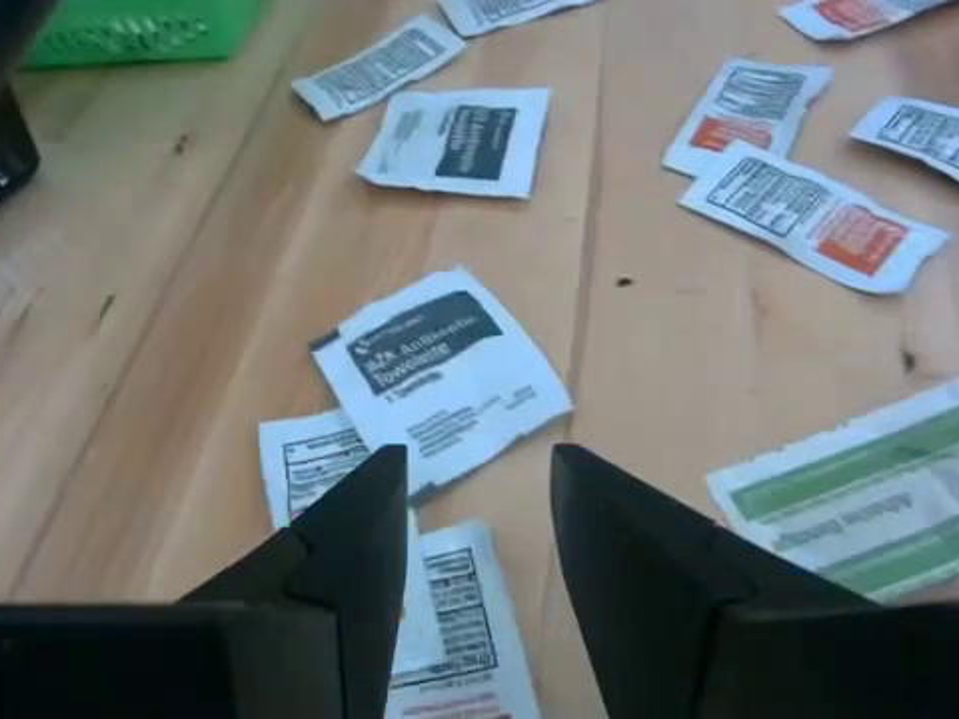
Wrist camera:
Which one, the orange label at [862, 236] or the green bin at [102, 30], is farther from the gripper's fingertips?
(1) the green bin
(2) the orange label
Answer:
(1)
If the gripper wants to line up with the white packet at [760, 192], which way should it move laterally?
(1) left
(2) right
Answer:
(2)
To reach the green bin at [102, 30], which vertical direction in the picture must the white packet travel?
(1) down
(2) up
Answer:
(2)
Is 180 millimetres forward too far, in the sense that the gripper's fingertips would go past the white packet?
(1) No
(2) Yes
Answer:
(2)
